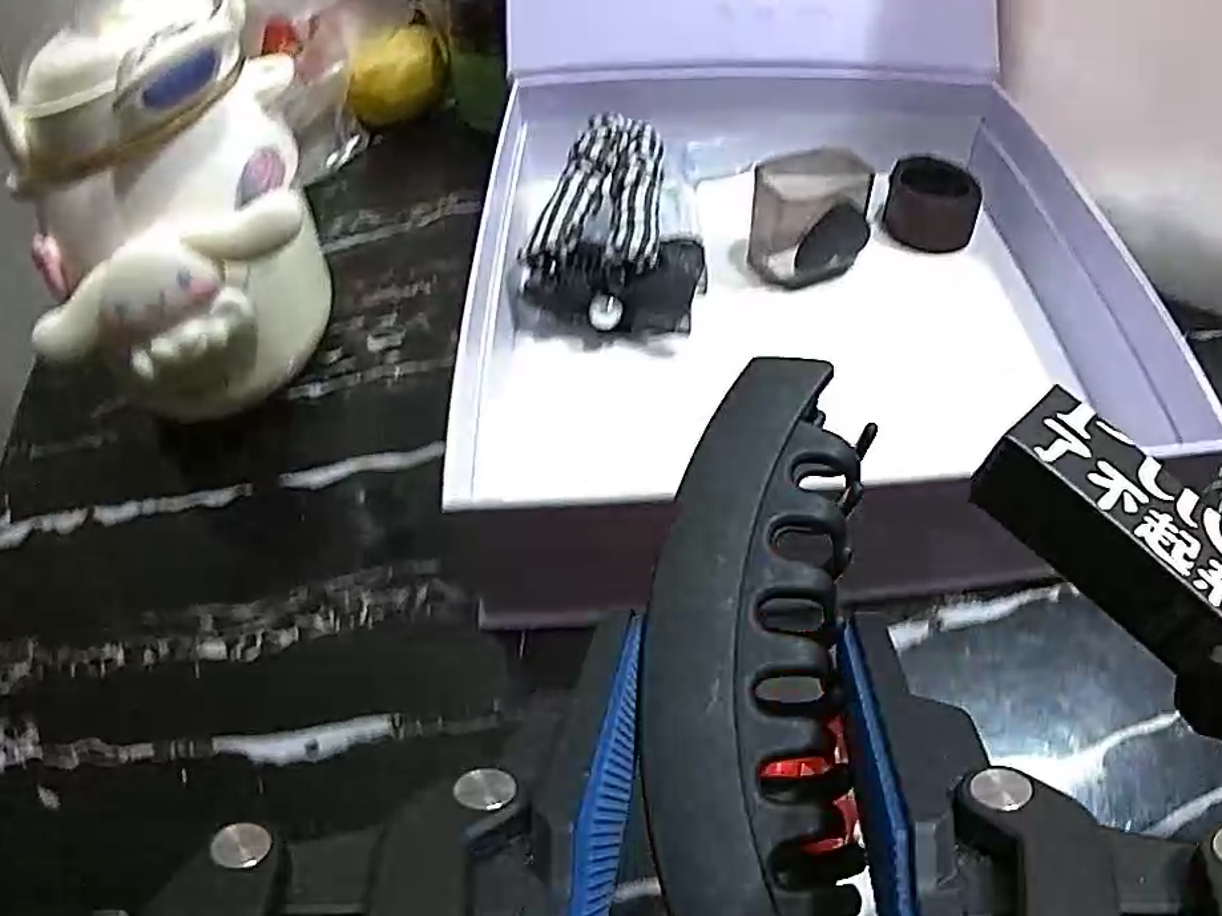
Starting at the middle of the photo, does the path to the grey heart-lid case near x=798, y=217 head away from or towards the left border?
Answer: away from
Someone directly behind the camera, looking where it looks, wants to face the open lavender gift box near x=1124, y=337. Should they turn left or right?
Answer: right
